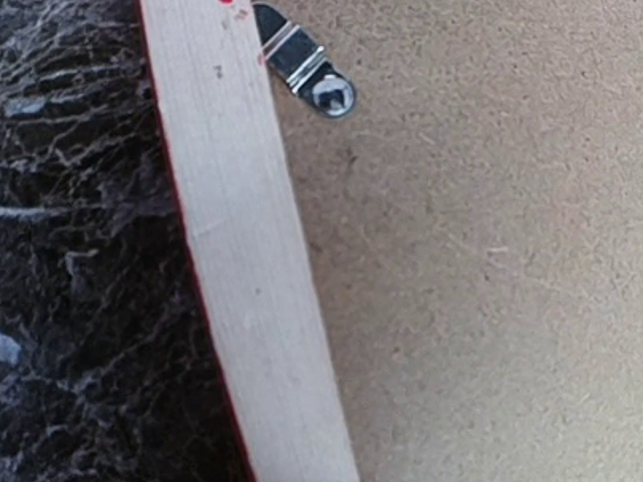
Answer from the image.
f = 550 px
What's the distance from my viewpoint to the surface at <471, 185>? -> 9.4 cm from the camera.
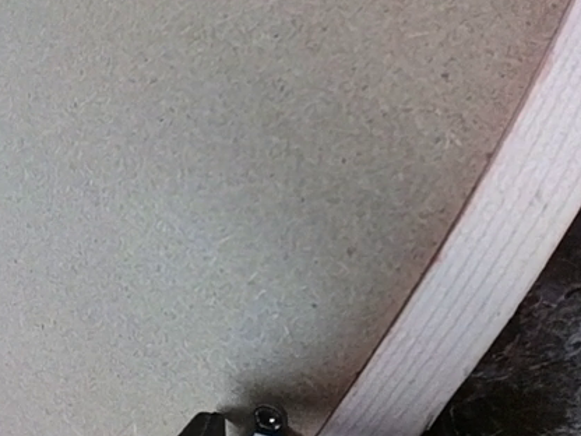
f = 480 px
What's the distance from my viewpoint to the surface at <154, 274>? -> 11.6 cm from the camera.
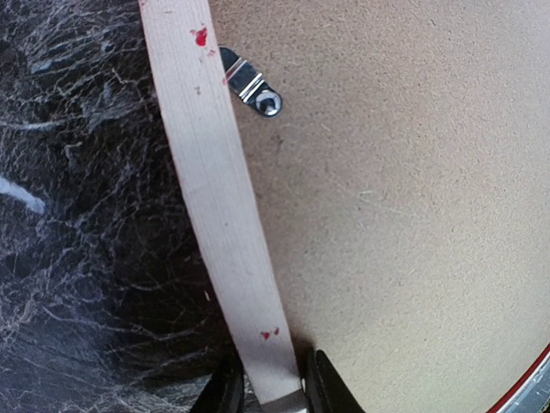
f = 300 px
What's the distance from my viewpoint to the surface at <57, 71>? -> 6.3 cm from the camera.
